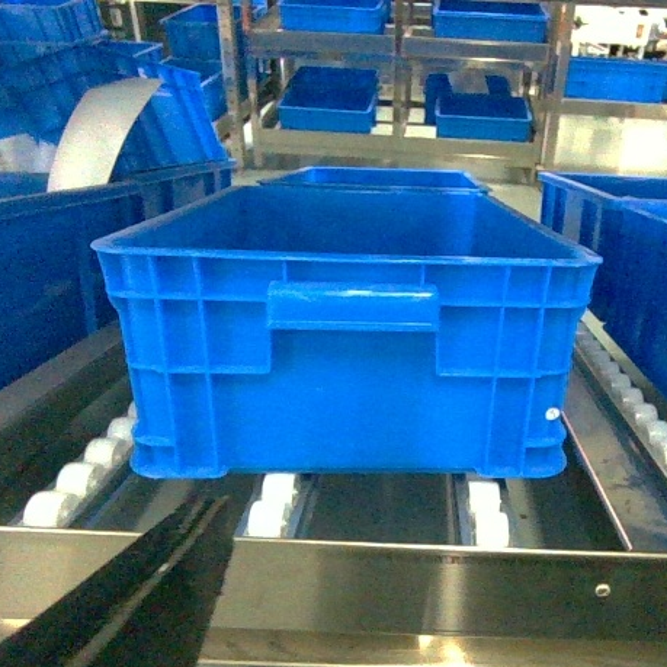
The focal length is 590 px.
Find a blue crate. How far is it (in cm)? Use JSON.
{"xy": [288, 311], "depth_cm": 34.7}
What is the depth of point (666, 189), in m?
1.14
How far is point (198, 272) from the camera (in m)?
0.34
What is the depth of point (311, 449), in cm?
40.8
